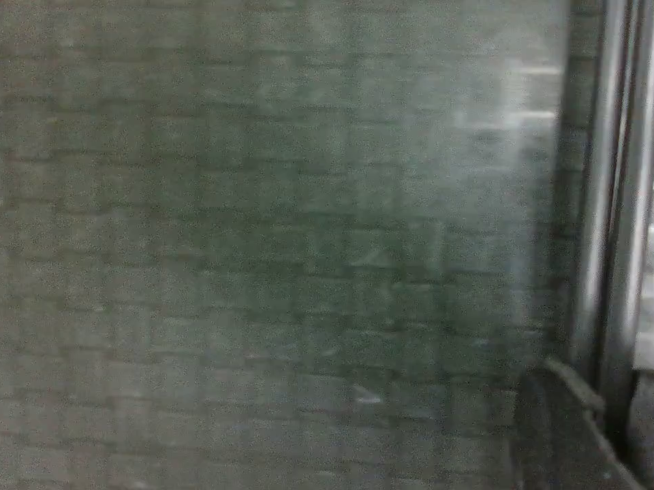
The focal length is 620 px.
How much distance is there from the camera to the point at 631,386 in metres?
0.11

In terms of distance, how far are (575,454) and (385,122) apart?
75 mm

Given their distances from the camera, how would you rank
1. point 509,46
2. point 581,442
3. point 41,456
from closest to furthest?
point 581,442 < point 509,46 < point 41,456

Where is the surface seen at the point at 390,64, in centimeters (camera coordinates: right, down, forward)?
(1.3, -3.7, 12.8)

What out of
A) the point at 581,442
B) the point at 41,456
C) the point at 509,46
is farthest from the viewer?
the point at 41,456

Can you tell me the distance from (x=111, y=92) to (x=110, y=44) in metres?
0.01

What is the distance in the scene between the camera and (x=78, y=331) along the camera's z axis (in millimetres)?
144

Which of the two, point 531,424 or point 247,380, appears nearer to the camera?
point 531,424

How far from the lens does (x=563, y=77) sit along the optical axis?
0.403ft

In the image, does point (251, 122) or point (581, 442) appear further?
point (251, 122)

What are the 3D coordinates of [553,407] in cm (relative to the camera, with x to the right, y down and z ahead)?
(3.5, 2.5, 9.3)

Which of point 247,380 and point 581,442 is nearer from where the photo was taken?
point 581,442

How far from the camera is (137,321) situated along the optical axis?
0.14 m

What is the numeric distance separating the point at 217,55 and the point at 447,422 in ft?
0.30

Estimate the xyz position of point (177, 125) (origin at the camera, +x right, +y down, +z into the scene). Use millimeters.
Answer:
(-32, -26, 136)

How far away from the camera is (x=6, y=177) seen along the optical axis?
0.471 ft

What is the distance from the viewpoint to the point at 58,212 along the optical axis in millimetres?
142

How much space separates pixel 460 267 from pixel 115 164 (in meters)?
0.08

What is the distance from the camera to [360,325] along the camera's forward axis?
133 millimetres

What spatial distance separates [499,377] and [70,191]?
0.10 metres

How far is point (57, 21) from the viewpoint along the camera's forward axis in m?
0.14

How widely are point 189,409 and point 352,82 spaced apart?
8.1 centimetres

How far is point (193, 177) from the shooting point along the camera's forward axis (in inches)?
5.39
